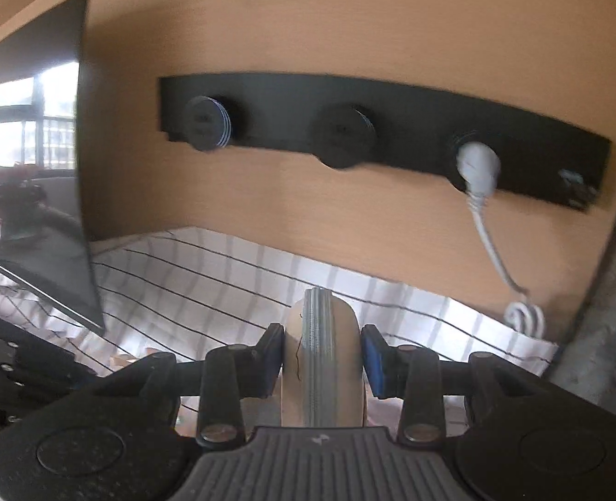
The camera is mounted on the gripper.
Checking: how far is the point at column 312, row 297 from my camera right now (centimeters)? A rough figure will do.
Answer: 13 cm, roughly.
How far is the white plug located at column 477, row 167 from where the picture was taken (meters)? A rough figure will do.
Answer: Roughly 0.25 m.
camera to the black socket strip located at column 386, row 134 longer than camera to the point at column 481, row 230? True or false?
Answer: True.
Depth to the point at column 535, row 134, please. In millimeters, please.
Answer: Approximately 258 mm.
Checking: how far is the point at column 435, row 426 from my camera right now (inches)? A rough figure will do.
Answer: Around 2 in.
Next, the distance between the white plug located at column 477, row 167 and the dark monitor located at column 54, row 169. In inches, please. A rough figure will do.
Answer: Estimated: 18 in.
